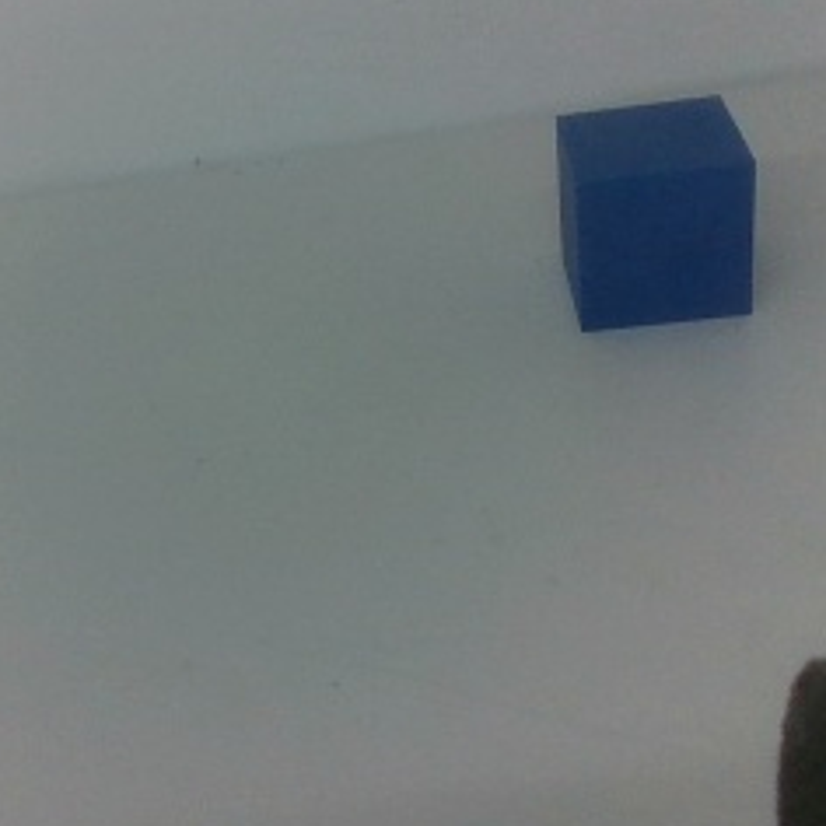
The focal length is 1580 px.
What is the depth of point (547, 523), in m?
0.406
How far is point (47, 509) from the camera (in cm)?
44.6
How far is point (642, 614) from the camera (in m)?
0.372
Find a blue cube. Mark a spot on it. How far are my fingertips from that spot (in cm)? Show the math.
Where the fingertips would meet: at (296, 798), depth ≈ 11.9 cm
Blue cube: at (659, 211), depth ≈ 44.6 cm
Forward = object depth − fingertip depth = 44.6 − 11.9 = 32.7 cm
Right of the fingertips ≈ 11.3 cm
Down from the fingertips ≈ -8.0 cm
Total distance = √(forward² + right² + down²) = √(32.7² + 11.3² + (-8.0)²) = 35.5 cm
